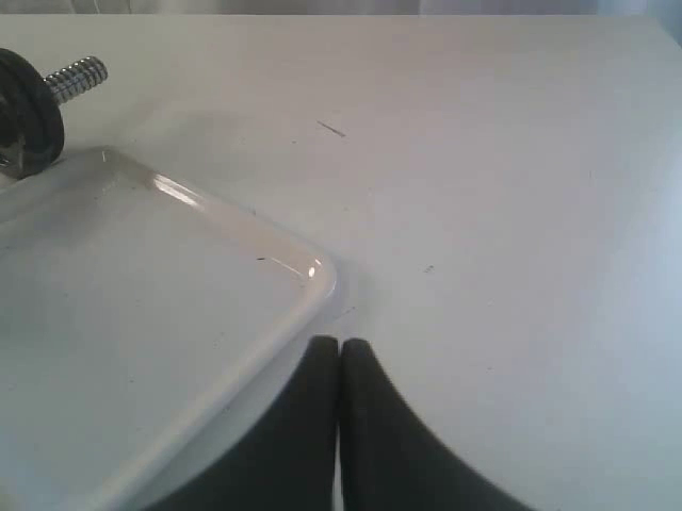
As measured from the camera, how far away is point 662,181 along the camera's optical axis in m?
0.385

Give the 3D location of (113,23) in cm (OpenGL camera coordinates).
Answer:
(-30.8, 28.2, -72.1)

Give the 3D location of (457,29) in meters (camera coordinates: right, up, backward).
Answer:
(0.138, 0.237, -0.618)

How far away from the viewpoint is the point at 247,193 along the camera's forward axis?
41.0 centimetres

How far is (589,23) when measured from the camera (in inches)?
23.65

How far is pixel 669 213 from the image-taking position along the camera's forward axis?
0.359m

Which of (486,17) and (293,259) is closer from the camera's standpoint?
(293,259)

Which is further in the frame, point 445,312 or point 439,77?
point 439,77

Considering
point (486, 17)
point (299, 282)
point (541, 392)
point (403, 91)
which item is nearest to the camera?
point (541, 392)

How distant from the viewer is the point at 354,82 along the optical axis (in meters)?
0.539

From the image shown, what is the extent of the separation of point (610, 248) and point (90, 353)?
12.74 inches

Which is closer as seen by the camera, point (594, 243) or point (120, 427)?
point (120, 427)

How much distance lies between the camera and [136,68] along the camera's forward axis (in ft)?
1.978

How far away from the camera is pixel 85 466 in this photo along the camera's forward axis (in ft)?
0.837

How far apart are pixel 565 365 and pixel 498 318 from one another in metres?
0.042

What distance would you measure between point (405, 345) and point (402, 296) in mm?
36

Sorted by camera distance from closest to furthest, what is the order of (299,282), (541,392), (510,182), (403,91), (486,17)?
(541,392)
(299,282)
(510,182)
(403,91)
(486,17)

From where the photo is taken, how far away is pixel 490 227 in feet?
1.184

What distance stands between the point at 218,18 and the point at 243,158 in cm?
34.9

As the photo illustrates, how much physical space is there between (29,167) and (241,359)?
0.260m

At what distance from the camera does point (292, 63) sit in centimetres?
58.4

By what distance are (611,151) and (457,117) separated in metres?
0.127

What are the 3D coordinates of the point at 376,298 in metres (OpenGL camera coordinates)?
(0.023, -0.041, -0.321)
